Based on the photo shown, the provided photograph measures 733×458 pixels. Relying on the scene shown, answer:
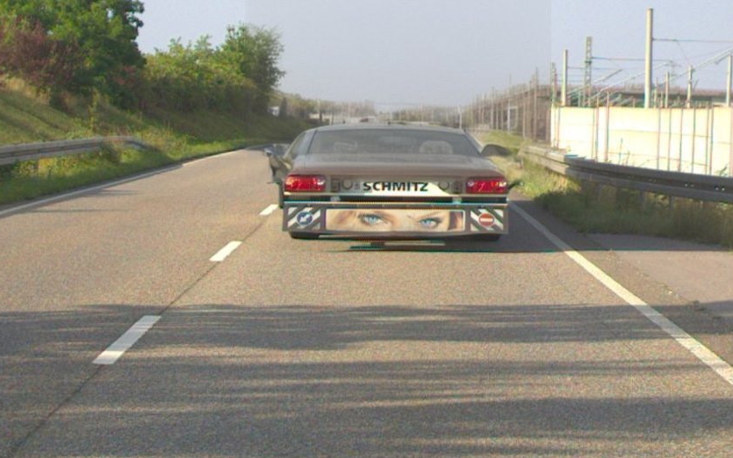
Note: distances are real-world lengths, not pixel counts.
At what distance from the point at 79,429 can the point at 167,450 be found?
0.88 meters

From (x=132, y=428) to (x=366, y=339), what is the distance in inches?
199

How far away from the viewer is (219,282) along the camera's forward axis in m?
24.1

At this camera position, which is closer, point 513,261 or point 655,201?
point 513,261

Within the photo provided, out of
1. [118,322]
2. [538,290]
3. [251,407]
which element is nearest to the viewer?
[251,407]

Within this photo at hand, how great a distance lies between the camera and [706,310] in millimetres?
21291

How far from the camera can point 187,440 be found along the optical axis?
1324cm

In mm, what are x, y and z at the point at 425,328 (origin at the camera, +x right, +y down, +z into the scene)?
(375, 634, 19290)

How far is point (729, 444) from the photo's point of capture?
13.3 m

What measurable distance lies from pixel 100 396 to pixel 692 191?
78.0 feet

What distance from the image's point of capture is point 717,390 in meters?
15.5

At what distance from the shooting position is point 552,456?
12641mm

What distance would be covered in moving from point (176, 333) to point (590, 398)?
14.3 feet

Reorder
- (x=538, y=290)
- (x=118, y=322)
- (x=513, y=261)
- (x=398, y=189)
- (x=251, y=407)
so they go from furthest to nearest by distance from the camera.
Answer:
(x=398, y=189) → (x=513, y=261) → (x=538, y=290) → (x=118, y=322) → (x=251, y=407)

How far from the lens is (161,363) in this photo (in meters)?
16.8

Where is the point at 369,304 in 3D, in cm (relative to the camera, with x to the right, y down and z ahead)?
(2, 54, 2165)

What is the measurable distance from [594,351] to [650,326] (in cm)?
187

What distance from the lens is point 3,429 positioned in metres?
13.5

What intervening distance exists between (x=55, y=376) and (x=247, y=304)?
5.60 m

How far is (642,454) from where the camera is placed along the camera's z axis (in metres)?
12.6

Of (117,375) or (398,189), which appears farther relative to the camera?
(398,189)

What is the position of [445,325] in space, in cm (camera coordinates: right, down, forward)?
(52, 62, 1967)

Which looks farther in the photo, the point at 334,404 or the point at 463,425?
the point at 334,404
